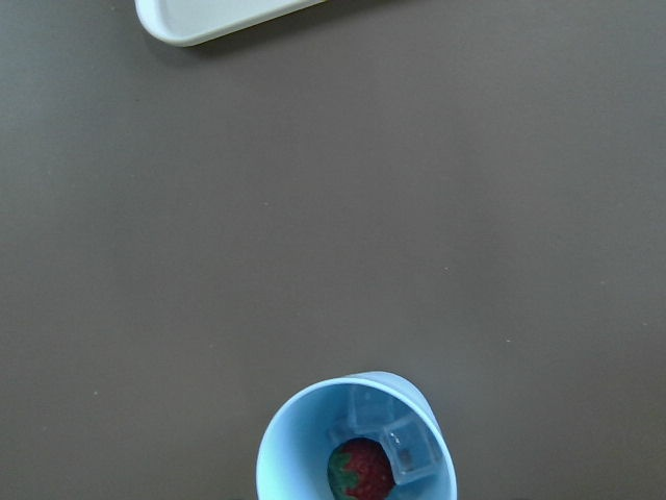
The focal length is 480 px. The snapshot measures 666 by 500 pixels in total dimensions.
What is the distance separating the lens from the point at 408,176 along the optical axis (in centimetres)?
27.0

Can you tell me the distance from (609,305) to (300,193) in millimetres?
175

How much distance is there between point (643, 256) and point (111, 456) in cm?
32.1

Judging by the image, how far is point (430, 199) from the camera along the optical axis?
266mm

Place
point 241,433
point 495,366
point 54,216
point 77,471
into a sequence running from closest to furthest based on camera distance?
point 495,366 → point 241,433 → point 77,471 → point 54,216

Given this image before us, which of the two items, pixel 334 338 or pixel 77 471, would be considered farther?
pixel 77 471

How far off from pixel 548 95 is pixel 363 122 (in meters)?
0.10

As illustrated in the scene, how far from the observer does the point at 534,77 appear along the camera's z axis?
0.26 metres

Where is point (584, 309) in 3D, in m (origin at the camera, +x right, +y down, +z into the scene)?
(0.127, 0.031, 0.244)

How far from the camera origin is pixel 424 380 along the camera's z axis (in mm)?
258

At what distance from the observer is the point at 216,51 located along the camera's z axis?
0.30m

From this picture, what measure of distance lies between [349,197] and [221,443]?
16.1 centimetres

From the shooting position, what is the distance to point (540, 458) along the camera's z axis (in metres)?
0.24

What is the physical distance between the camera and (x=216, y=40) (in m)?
0.30

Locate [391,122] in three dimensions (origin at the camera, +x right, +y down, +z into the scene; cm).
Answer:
(3.3, -7.2, 27.4)

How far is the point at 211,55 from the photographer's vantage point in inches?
11.92

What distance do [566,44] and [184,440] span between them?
1.014 ft

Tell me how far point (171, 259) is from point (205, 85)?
0.11 meters

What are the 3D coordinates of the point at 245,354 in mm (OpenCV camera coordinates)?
(-52, 62, 281)

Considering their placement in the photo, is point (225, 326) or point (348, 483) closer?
point (348, 483)

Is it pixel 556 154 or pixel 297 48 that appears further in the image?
pixel 297 48

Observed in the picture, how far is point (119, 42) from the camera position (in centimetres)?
31.9

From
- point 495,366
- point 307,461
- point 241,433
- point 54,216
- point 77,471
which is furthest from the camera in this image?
point 54,216
